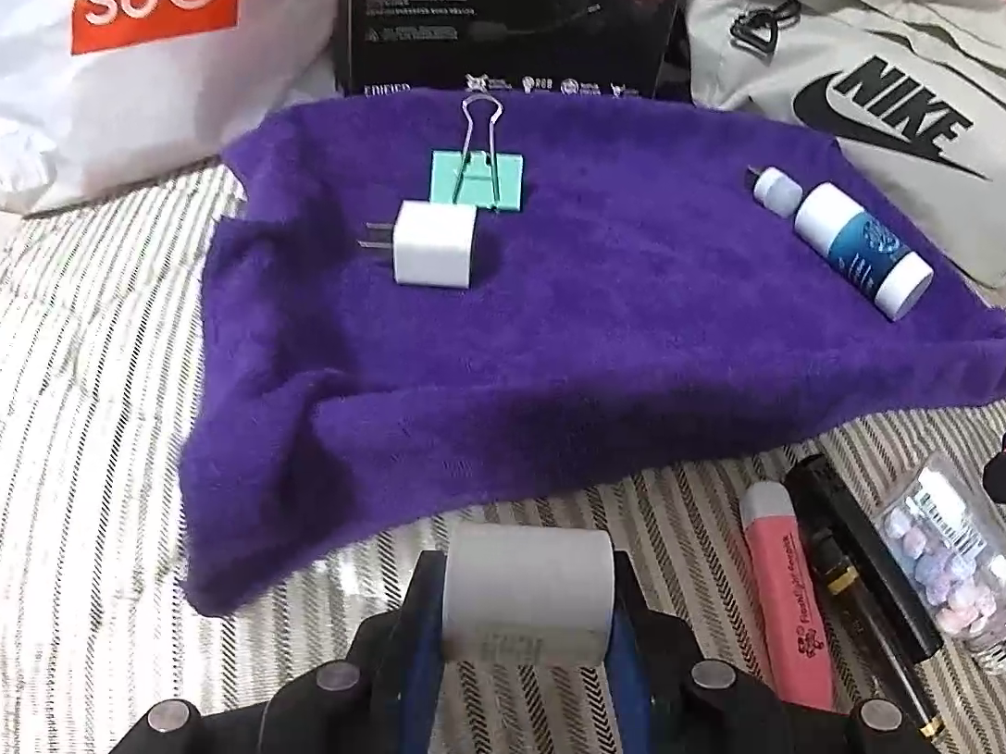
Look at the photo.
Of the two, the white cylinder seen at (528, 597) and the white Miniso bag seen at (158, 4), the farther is the white Miniso bag.
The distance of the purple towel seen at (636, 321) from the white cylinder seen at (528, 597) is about 142 millimetres.
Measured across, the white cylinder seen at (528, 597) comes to 30 millimetres.
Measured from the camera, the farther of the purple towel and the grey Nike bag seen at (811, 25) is the grey Nike bag.
